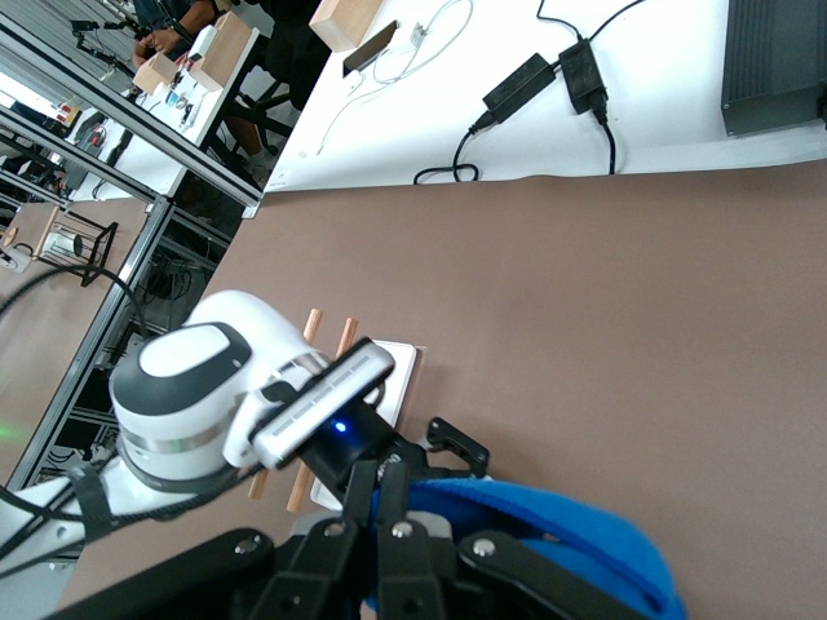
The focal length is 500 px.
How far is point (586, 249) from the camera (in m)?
0.614
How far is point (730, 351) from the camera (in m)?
0.472
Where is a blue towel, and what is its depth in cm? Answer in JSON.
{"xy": [601, 548], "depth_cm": 15.4}
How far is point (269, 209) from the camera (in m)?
1.179
